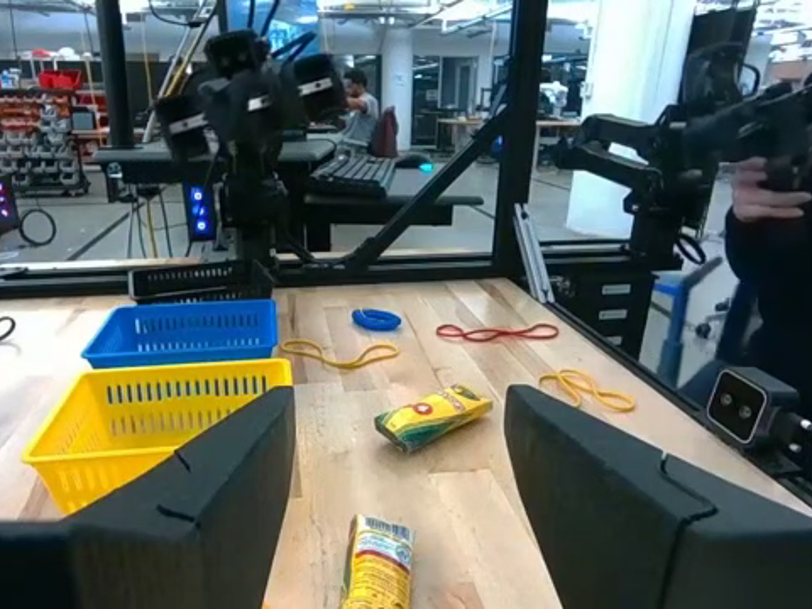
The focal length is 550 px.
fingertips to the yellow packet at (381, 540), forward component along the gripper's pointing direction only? 13 centimeters.
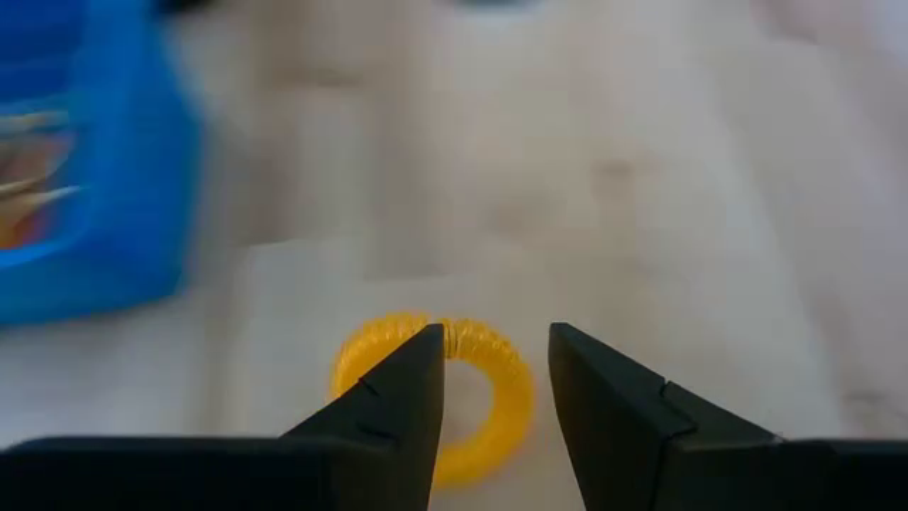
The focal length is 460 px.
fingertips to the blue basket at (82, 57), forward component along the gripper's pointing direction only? 9 centimeters.
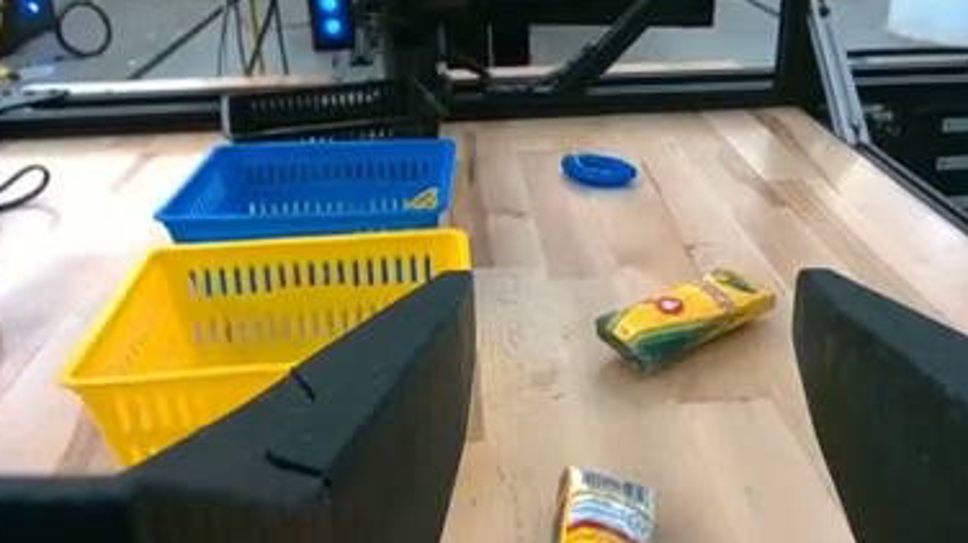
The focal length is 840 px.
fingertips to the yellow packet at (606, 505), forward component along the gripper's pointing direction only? 13 centimeters.
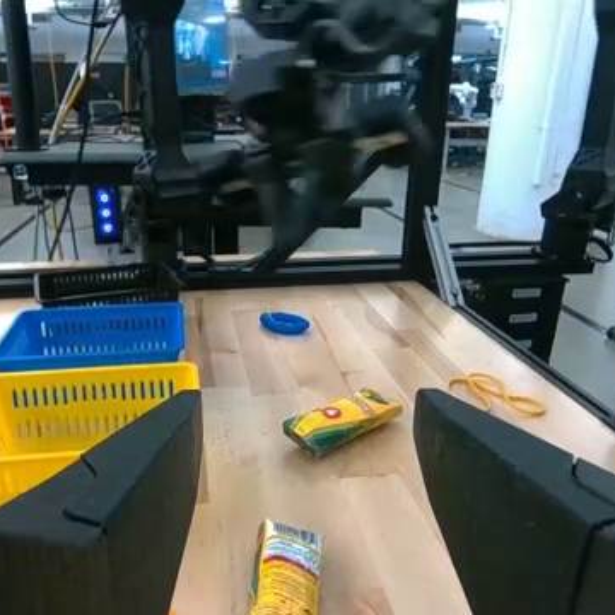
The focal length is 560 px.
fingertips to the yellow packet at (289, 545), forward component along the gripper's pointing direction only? 13 centimeters.
